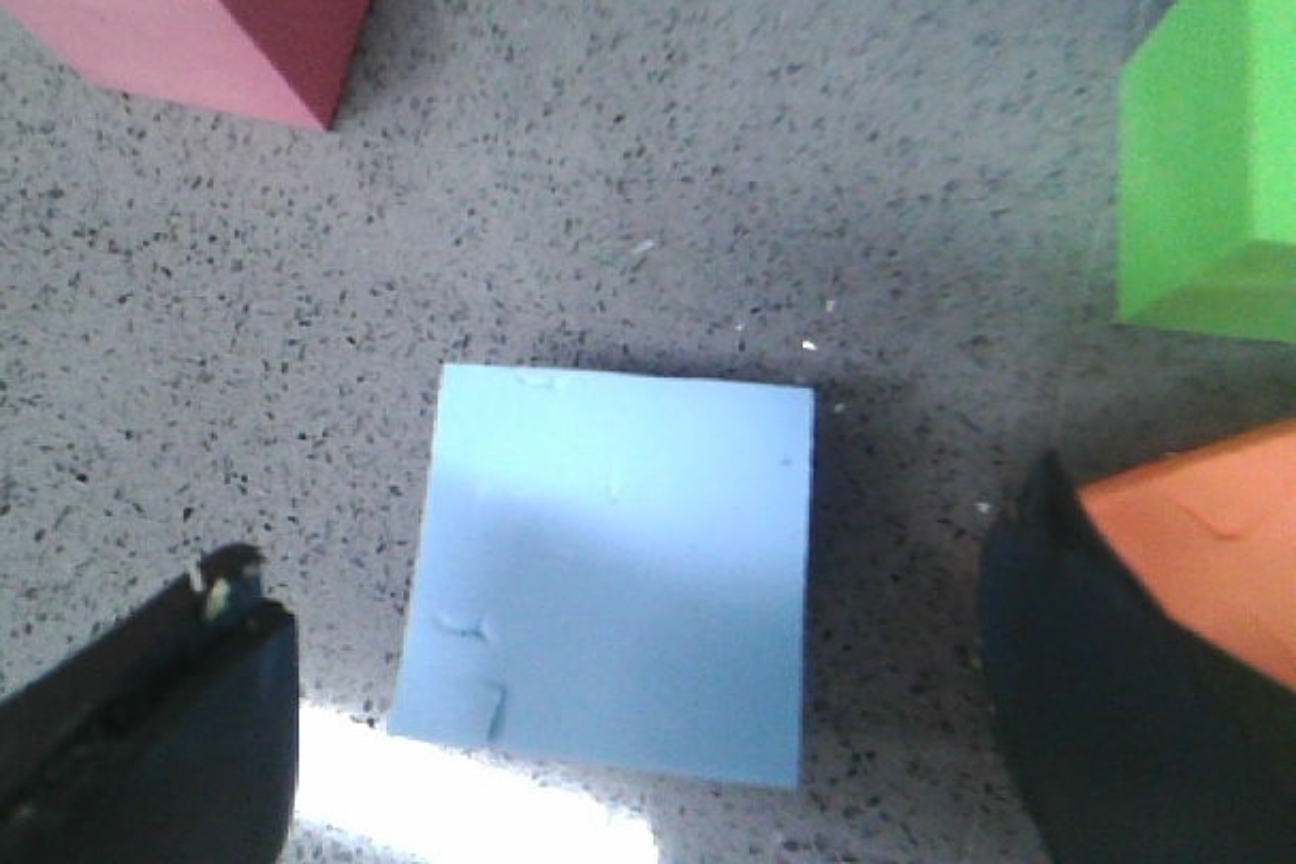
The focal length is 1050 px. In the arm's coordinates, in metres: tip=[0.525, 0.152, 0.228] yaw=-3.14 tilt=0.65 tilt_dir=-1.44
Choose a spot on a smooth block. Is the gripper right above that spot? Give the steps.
Smooth block: pixel (609, 577)
Spot straight below the gripper: (662, 622)
Gap right in the image ≈ -0.008 m
Gap up in the image ≈ 0.007 m
Image right, in the arm's axes = (cos(yaw), sin(yaw)) = (cos(-3.14), sin(-3.14)) = (-1.000, -0.002)
Image up, in the arm's axes = (-sin(yaw), cos(yaw)) = (0.002, -1.000)
Move = gap right · image right + gap up · image up = -0.008 · (-1.000, -0.002) + 0.007 · (0.002, -1.000) = (0.008, -0.007) m
Target = tip + move = (0.525, 0.152) + (0.008, -0.007) = (0.533, 0.145) m
Length of the move = √(0.008² + (-0.007)²) = 0.011 m
Lined up (within 0.02 m)? 0.011 < 0.02, so yes
